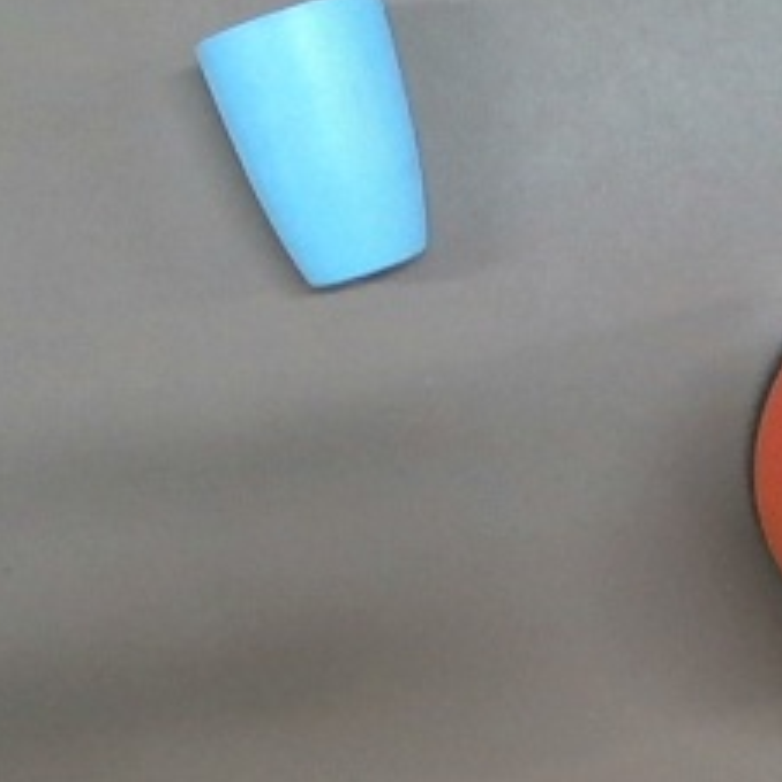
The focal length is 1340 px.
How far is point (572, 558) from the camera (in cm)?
62.2
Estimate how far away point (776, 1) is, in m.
0.572
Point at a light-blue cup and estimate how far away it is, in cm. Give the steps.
Position in the image: (306, 77)
Opposite edges: (283, 9), (372, 275)
Size in the image = sqrt((372 - 283)^2 + (275 - 9)^2) = 280 px
Actual size ≈ 10.8 cm
Distance from the camera = focal length * actual size / size in the image = 1340 * 10.8 / 280 = 51.7 cm
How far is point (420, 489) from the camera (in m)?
0.616
